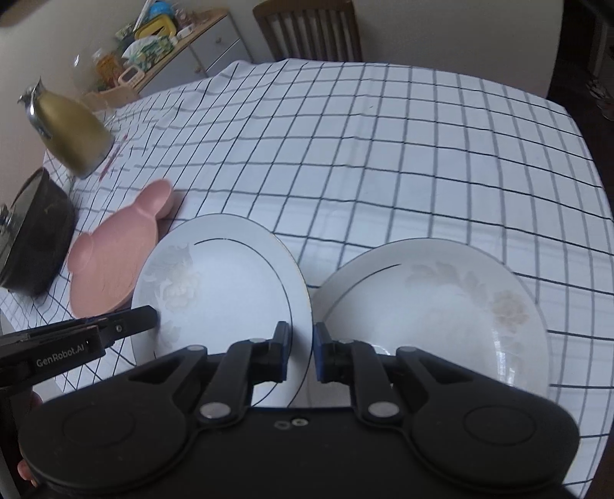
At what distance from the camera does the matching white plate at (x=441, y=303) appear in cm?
21.4 centimetres
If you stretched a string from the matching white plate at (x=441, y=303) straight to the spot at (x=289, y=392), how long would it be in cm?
14.6 centimetres
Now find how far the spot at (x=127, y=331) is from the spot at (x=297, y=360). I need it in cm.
11.8 centimetres
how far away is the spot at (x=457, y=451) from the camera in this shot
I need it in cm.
3.9 centimetres
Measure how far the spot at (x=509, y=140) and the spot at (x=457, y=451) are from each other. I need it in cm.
36.7 centimetres
